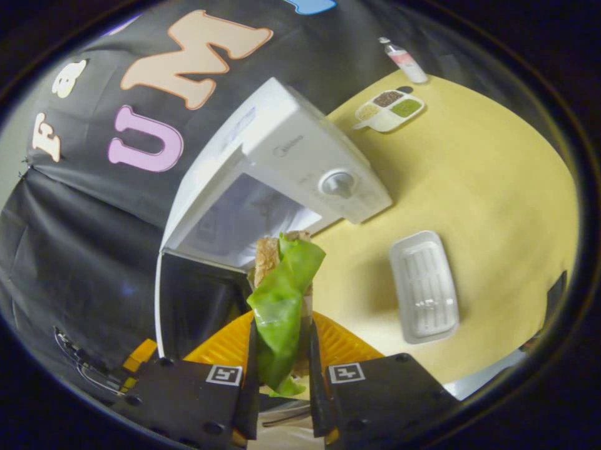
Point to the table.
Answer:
[492, 187]

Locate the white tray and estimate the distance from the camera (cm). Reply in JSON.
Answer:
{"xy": [423, 287], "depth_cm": 23.0}

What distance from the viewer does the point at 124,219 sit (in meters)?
0.697

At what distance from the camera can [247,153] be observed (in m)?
0.201

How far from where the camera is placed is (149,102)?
0.356 m

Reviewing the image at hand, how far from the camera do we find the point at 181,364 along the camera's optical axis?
0.174ft

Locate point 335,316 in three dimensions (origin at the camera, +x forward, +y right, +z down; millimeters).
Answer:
(319, 67, 183)

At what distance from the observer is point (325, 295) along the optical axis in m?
0.352

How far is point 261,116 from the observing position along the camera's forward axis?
0.207m

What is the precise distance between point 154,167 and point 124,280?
66.0 centimetres

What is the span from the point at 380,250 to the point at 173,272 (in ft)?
1.332

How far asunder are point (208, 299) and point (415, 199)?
0.471 metres

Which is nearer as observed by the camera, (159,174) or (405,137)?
(405,137)

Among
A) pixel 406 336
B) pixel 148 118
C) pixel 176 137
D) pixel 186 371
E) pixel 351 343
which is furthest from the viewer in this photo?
pixel 176 137

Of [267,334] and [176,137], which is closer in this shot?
[267,334]

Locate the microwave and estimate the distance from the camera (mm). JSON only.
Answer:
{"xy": [279, 169], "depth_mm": 227}

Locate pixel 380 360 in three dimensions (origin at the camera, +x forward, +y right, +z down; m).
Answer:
(0.063, 0.037, 0.066)

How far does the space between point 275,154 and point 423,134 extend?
335 mm

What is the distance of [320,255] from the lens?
13.6cm

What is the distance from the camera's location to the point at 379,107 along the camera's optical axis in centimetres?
41.1

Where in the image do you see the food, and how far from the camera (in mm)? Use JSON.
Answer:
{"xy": [282, 294], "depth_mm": 110}
